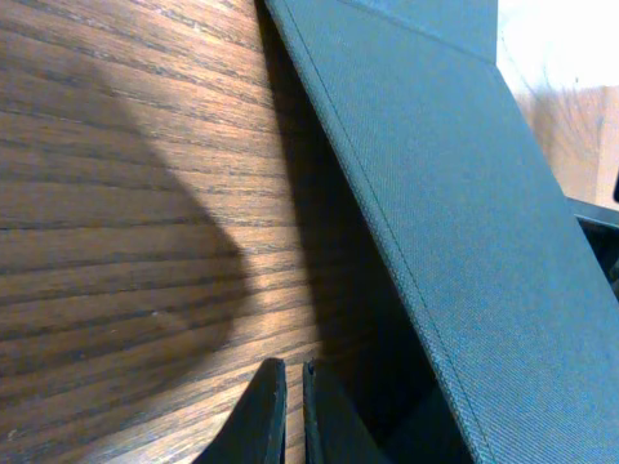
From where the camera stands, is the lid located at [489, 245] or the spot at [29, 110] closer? The spot at [29, 110] is closer.
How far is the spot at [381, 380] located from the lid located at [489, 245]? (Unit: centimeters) It comes to 7.7 centimeters.
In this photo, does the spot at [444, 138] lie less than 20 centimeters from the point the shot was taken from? Yes
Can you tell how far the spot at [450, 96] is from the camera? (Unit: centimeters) It's 16.6 centimeters away.
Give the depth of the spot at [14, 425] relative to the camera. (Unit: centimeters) It's 7.1 centimeters away.
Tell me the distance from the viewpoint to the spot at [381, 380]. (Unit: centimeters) It's roughly 17.9 centimeters from the lens.
